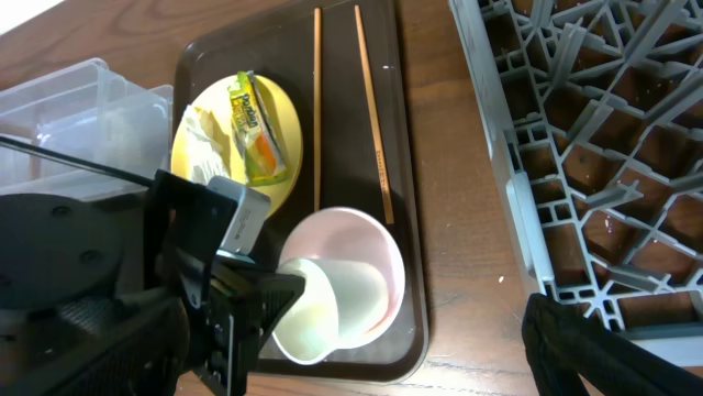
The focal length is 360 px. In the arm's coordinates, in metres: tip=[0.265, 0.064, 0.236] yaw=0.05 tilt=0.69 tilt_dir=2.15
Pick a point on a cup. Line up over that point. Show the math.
Cup: at (341, 307)
Spot straight below the gripper: (455, 274)
Gap right in the picture ≈ -0.068 m
Gap up in the picture ≈ -0.019 m
Picture right, in the arm's axes = (cos(yaw), sin(yaw)) = (cos(0.05), sin(0.05)) = (0.999, 0.050)
Picture up, in the arm's axes = (-sin(yaw), cos(yaw)) = (-0.050, 0.999)
Move = gap right × picture right + gap up × picture up = -0.068 × (0.999, 0.050) + (-0.019) × (-0.050, 0.999) = (-0.067, -0.022) m
Goal = tip + move = (0.265, 0.064) + (-0.067, -0.022) = (0.198, 0.042) m
Distance to move = √((-0.067)² + (-0.022)²) = 0.071 m
Lined up before the move (within 0.02 m)? 0.071 ≥ 0.02, so no
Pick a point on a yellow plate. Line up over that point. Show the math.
Yellow plate: at (211, 100)
Spot straight below the gripper: (455, 274)
Gap right in the picture ≈ -0.274 m
Gap up in the picture ≈ 0.201 m
Picture right, in the arm's axes = (cos(yaw), sin(yaw)) = (cos(0.05), sin(0.05)) = (0.999, 0.050)
Picture up, in the arm's axes = (-sin(yaw), cos(yaw)) = (-0.050, 0.999)
Move = gap right × picture right + gap up × picture up = -0.274 × (0.999, 0.050) + 0.201 × (-0.050, 0.999) = (-0.284, 0.187) m
Goal = tip + move = (0.265, 0.064) + (-0.284, 0.187) = (-0.019, 0.251) m
Distance to move = √((-0.284)² + 0.187²) = 0.340 m
Lined up before the move (within 0.02 m)? 0.340 ≥ 0.02, so no
